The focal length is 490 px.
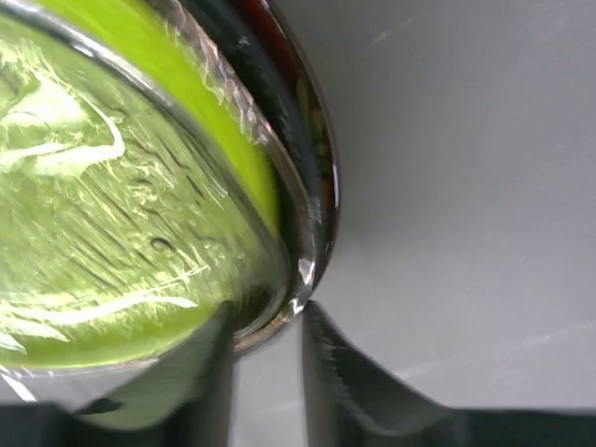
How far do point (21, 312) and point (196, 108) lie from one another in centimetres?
9.4

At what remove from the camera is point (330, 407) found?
7.5 cm

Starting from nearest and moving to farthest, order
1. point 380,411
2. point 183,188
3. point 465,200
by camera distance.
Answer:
point 380,411 < point 183,188 < point 465,200

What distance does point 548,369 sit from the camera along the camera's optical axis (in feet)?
0.54

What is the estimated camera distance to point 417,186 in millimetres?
144

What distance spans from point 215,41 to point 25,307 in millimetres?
104

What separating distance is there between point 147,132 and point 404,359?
12.3cm

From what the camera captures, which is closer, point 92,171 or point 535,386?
point 92,171

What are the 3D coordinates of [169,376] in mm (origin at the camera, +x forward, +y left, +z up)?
(86, 23, -28)

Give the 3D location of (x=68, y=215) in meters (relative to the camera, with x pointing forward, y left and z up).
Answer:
(0.127, 0.061, 0.002)

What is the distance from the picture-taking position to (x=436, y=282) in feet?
0.52

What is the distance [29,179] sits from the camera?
123 millimetres

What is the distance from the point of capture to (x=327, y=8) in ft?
0.41

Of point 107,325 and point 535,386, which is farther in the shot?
point 535,386

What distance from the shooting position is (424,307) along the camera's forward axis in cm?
16.5

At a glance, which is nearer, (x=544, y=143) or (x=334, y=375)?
(x=334, y=375)

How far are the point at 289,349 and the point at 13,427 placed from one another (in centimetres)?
16.8

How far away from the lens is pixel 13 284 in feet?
0.48

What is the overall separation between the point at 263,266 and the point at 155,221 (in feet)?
0.10

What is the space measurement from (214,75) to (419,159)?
2.50 inches

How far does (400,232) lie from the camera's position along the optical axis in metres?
0.15

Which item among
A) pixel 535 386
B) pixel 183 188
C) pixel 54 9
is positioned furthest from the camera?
pixel 535 386

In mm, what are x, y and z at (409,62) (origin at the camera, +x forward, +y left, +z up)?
(128, -29, 41)
